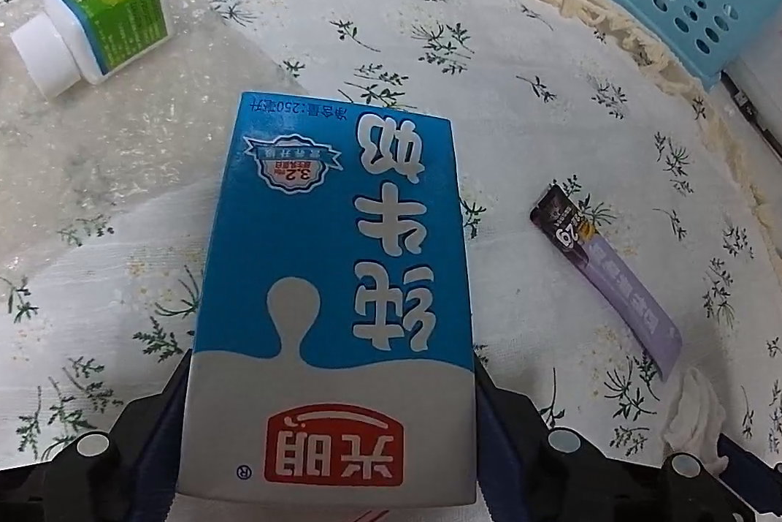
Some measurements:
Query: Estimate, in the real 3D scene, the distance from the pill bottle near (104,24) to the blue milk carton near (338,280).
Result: about 5.5 in
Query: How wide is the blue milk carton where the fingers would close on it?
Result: about 2.4 in
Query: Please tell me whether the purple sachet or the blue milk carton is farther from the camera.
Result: the purple sachet
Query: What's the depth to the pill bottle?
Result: about 5.8 in
